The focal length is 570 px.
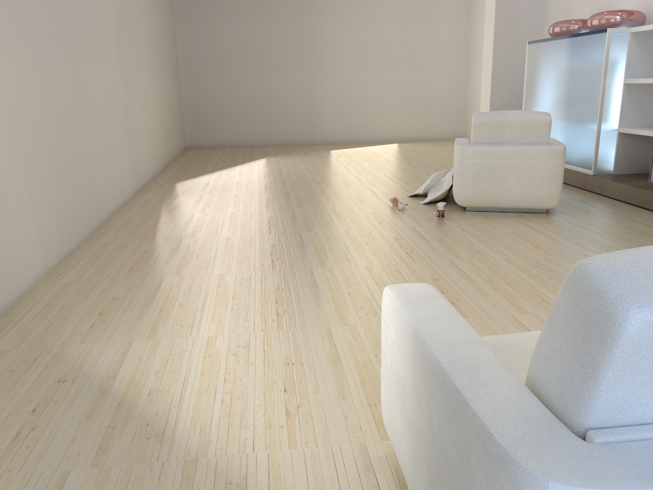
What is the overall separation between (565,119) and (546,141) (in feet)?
5.68

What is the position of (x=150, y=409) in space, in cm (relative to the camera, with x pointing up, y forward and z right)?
(-59, 201, -62)

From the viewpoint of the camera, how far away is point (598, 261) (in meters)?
0.85

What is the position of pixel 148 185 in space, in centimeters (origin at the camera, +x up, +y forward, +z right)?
(69, 663, -208)

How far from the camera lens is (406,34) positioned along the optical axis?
1059 centimetres

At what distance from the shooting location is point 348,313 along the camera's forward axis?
2.82 metres

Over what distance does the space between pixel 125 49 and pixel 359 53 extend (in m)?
5.53

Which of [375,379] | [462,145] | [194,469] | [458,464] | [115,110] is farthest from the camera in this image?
[115,110]

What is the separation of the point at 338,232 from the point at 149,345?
2.12 m

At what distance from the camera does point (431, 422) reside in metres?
1.17

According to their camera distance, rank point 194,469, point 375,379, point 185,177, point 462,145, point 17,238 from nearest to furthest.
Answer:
point 194,469 → point 375,379 → point 17,238 → point 462,145 → point 185,177

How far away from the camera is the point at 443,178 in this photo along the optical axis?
545 centimetres

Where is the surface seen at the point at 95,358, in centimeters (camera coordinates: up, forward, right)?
(-48, 240, -98)

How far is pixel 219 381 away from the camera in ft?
7.18

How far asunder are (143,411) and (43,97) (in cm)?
251

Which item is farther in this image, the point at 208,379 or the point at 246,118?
the point at 246,118

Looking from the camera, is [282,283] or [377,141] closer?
[282,283]

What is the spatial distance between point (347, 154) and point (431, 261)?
589cm

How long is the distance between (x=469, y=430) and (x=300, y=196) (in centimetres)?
496

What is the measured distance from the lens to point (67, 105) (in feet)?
13.3

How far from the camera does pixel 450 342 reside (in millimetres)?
1182

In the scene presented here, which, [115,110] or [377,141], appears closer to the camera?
[115,110]

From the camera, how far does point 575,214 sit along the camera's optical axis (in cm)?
478
